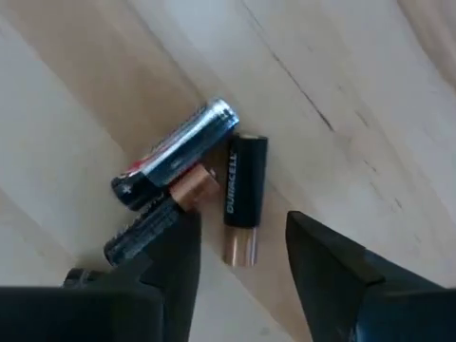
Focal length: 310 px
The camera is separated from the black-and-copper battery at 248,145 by 106 mm.
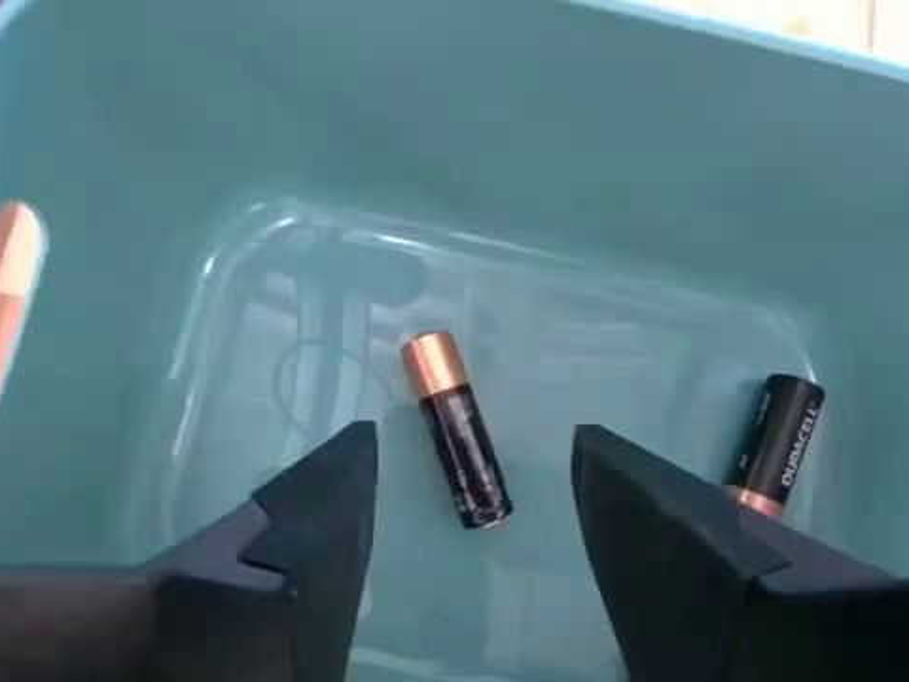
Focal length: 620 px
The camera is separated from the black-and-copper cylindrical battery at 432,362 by 149 mm.
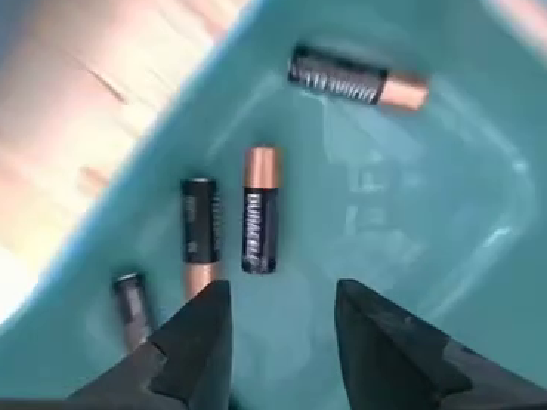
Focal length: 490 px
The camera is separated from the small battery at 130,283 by 193 mm.
